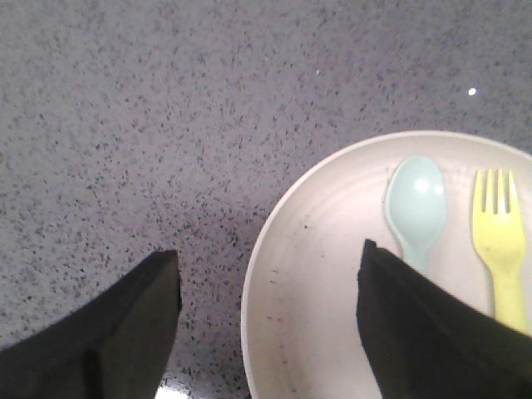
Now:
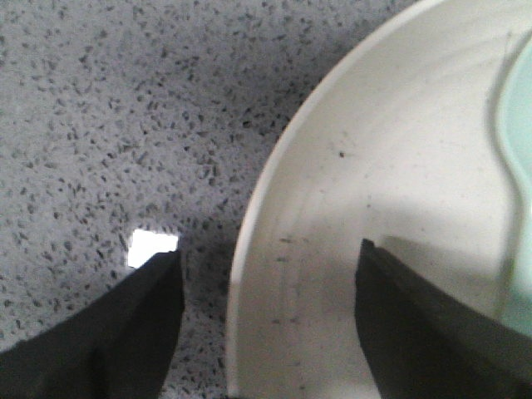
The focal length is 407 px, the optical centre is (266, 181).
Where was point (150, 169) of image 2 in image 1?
[201, 236]
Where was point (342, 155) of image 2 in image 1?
[306, 227]
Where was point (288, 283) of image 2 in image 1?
[277, 298]
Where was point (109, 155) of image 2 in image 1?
[179, 228]
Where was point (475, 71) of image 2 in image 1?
[373, 186]
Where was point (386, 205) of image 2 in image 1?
[332, 256]
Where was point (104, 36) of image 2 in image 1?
[182, 169]
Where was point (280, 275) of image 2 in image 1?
[272, 292]
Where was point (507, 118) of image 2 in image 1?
[391, 209]
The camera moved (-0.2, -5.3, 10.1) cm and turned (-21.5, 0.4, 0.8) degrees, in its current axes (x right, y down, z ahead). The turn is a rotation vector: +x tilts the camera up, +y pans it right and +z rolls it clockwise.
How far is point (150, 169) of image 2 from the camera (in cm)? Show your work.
In image 1: (201, 236)
Lens distortion: small
Corrected for the turn = (201, 236) rotated by (21.5, -0.4, -0.8) degrees = (196, 82)
Parallax in y = 82 − 169 = -87 px
Pixels from centre = 82 − 181 = -99 px
Depth = (focal length × move down − pixels from centre × move ahead) ÷ parallax = (407 × (-5.3) − (-99) × 10.1) ÷ (-87) = (-2157.1 − (-999.9)) ÷ (-87) = -1157.2 ÷ (-87) = 13.3 cm
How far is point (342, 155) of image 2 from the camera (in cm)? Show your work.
In image 1: (306, 227)
Lens distortion: small
Corrected for the turn = (306, 227) rotated by (21.5, -0.4, -0.8) degrees = (304, 71)
Parallax in y = 71 − 155 = -84 px
Pixels from centre = 71 − 181 = -110 px
Depth = (focal length × move down − pixels from centre × move ahead) ÷ parallax = (407 × (-5.3) − (-110) × 10.1) ÷ (-84) = (-2157.1 − (-1111)) ÷ (-84) = -1046.1 ÷ (-84) = 12.5 cm
